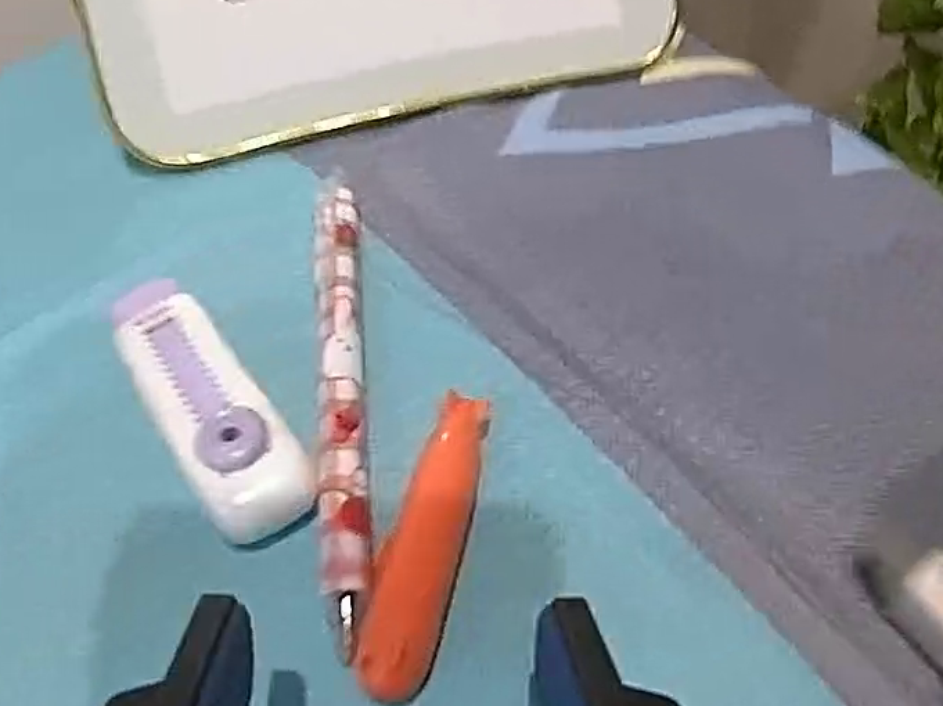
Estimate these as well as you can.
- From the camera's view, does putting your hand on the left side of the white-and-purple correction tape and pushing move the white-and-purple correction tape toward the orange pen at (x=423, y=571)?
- Yes
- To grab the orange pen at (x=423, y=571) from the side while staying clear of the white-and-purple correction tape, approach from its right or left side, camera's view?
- Right
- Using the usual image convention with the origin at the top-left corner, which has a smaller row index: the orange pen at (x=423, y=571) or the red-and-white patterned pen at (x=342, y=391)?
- The red-and-white patterned pen
